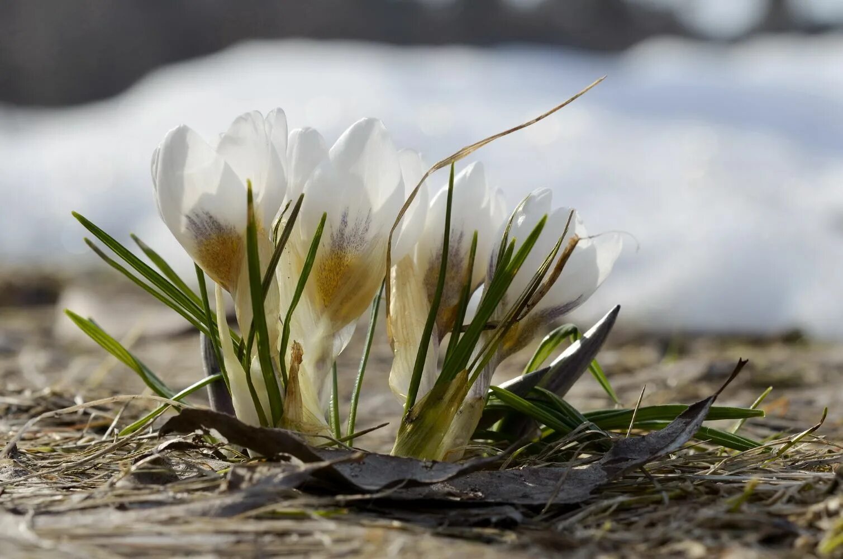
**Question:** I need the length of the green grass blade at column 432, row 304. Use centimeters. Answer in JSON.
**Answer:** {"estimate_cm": 5.5}

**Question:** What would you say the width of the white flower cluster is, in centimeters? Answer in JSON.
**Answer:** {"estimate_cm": 9.4}

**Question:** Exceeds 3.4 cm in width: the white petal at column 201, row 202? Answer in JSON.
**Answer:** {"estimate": false}

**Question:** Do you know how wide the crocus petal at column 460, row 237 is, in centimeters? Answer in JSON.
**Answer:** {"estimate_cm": 1.6}

